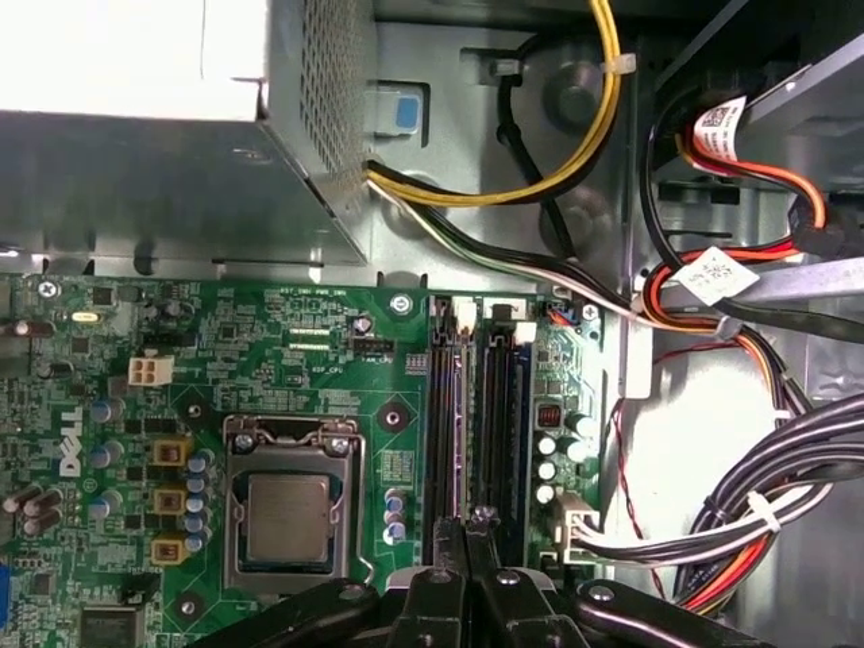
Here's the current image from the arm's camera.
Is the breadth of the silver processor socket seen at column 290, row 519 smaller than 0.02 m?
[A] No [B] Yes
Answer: A
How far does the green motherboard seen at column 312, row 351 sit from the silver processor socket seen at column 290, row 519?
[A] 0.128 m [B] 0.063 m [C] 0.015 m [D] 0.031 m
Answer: B
